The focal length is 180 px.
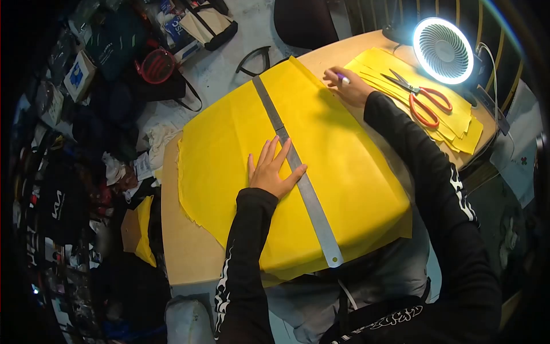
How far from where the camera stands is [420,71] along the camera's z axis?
1.015 feet

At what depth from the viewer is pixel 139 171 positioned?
1.235m

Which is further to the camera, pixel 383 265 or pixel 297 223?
pixel 383 265

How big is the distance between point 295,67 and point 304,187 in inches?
16.31

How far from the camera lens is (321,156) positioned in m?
0.356

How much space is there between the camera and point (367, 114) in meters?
0.312

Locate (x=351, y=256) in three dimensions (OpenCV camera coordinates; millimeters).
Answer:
(161, 176, 337)

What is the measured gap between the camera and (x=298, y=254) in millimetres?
314

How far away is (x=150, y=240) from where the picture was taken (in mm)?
1024

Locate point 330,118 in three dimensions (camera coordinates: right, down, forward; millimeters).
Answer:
(118, -132, 375)

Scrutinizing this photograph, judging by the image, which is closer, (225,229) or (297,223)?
(297,223)

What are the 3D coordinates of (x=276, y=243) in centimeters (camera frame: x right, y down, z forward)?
(-0.5, 13.1, 32.7)

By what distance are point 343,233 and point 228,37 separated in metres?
1.168

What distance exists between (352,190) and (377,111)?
0.162m

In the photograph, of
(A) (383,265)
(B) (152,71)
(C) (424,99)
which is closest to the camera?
(C) (424,99)

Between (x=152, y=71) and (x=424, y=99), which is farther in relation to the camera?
(x=152, y=71)

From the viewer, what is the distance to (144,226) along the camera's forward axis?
3.341 ft

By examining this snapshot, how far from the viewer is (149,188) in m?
1.319

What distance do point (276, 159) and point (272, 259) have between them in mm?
206

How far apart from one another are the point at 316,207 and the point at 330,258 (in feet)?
0.327

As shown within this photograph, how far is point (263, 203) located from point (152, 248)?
50.84 inches

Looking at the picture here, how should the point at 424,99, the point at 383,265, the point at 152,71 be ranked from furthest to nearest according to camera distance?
the point at 152,71 → the point at 383,265 → the point at 424,99

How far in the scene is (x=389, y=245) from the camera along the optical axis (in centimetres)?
48.7
